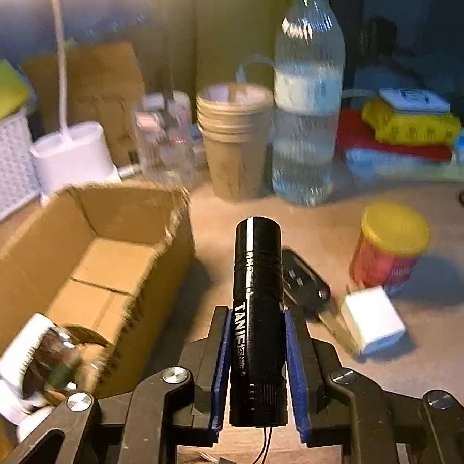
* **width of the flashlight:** 2 cm
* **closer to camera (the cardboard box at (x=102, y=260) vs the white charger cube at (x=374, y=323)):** the white charger cube
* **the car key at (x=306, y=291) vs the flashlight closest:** the flashlight
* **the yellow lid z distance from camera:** 22 cm
